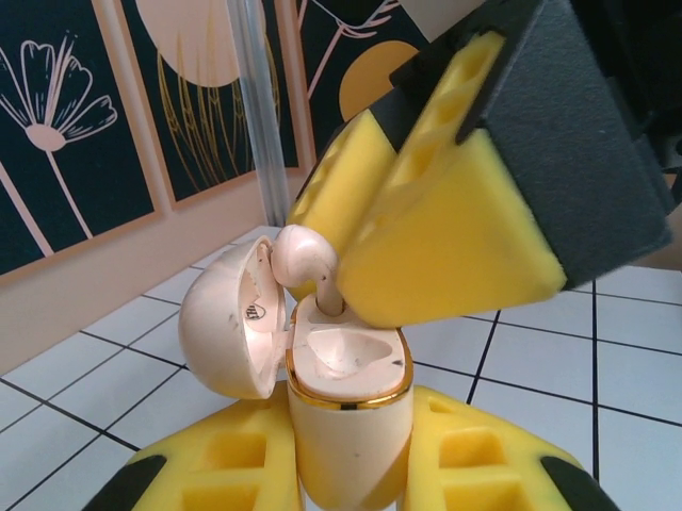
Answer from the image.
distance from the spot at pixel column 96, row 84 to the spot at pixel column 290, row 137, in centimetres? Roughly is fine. Straight line: 36 centimetres.
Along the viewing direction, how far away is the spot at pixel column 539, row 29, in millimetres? It's about 68 millimetres away.
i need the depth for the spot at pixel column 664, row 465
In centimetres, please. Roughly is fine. It's about 31 centimetres away.
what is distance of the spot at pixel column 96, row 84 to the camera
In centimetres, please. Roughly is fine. It's roughly 55 centimetres from the lens.
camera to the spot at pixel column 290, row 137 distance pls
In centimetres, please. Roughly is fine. Close to 83 centimetres.
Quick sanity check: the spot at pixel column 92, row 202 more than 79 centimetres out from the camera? No
